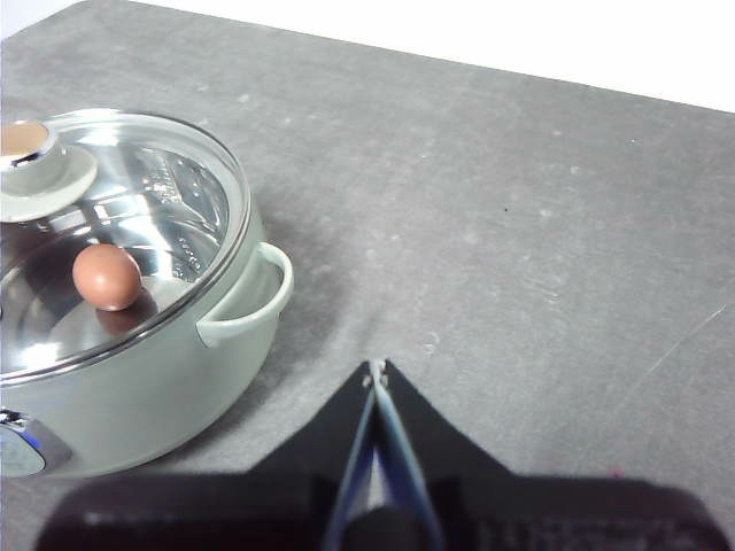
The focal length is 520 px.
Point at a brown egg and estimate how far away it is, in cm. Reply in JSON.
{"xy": [106, 272], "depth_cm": 35.8}
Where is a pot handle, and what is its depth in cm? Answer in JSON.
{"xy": [213, 330], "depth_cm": 29.5}
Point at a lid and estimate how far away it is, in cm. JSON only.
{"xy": [141, 183], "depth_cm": 41.6}
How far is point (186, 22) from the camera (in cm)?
83.7
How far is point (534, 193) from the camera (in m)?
0.552
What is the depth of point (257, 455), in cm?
36.6
